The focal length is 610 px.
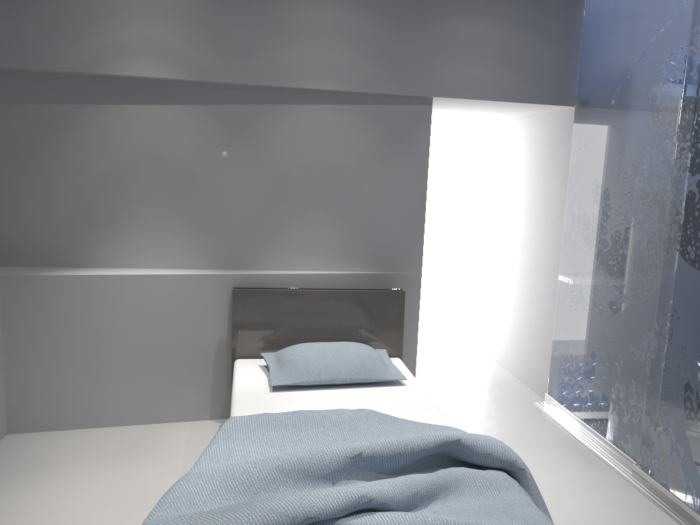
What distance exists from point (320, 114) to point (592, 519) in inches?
102

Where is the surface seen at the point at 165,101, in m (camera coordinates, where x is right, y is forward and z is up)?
(-1.07, 3.49, 0.93)

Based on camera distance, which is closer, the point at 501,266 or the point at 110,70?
the point at 110,70

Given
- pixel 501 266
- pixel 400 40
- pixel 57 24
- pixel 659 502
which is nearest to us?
pixel 659 502

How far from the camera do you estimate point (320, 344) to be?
10.9ft

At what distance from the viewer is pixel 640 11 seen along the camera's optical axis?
3.24 metres

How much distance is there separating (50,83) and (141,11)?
25.6 inches

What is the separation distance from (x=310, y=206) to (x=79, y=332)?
1.51 m

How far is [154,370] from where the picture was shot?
11.6 feet

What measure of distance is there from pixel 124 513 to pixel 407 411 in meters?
1.34

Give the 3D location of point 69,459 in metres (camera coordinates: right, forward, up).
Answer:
(-1.44, 3.12, -1.02)

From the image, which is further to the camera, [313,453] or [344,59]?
[344,59]

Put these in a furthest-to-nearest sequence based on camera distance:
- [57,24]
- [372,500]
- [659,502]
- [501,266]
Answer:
[501,266] → [57,24] → [659,502] → [372,500]

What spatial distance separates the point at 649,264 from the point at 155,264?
109 inches

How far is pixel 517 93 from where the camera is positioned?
3.81 m

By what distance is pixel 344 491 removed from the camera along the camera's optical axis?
1.82 m

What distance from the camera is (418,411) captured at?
286 centimetres

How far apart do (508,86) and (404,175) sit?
0.86 meters

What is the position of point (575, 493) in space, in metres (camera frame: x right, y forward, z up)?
(1.12, 3.01, -1.15)

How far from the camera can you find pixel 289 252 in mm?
3751

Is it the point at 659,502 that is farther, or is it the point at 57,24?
the point at 57,24

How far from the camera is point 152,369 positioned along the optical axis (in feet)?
11.6

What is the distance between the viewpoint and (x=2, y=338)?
129 inches
